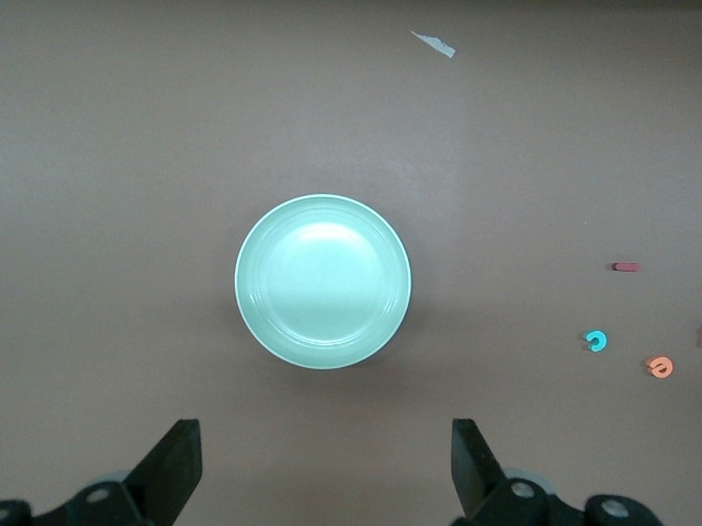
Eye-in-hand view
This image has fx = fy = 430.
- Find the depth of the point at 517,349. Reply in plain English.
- From the lens, the point at 517,349 is about 0.506 m away.
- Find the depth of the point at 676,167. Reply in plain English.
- From the lens, the point at 676,167 is about 0.485 m away.
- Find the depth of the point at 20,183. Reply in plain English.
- From the lens, the point at 20,183 is about 0.498 m away.
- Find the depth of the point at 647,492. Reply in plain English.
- From the lens, the point at 647,492 is about 0.520 m away.
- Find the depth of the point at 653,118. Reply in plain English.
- From the lens, the point at 653,118 is about 0.481 m away.
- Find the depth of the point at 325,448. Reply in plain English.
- From the lens, the point at 325,448 is about 0.520 m away.
